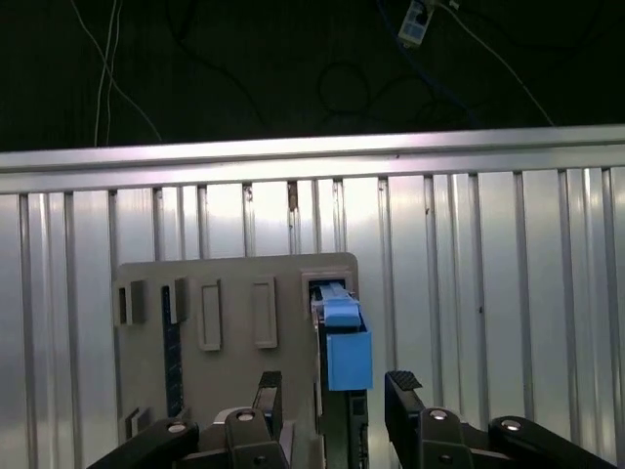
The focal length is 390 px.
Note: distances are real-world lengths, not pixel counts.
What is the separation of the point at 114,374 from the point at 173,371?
65 millimetres

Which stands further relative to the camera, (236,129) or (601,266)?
(236,129)

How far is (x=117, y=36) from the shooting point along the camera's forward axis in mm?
1171

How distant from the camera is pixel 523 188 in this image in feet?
1.111

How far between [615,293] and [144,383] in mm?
418

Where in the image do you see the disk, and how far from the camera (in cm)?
(346, 348), 18.0 cm

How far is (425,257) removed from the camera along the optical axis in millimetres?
339

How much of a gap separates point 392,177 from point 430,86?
0.959m

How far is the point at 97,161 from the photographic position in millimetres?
340

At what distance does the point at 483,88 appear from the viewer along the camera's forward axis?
1162 millimetres

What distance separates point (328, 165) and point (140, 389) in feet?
0.829

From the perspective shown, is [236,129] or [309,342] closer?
[309,342]

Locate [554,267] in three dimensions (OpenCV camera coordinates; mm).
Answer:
(214, 25, 337)

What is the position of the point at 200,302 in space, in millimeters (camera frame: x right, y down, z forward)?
(-90, 53, 320)

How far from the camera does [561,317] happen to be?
0.336 metres

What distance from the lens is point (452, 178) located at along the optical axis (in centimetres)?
34.0

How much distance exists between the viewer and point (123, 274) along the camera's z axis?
332 mm
